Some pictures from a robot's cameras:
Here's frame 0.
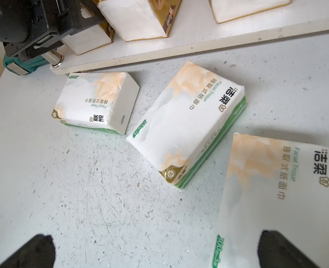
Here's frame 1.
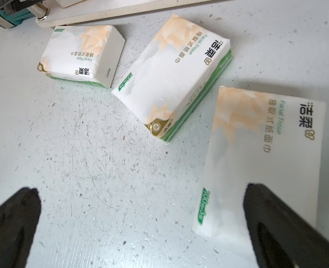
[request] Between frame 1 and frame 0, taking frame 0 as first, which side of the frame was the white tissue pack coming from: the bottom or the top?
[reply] the bottom
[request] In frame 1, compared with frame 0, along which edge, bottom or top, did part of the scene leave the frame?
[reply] top
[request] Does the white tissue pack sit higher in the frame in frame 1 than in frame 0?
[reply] yes
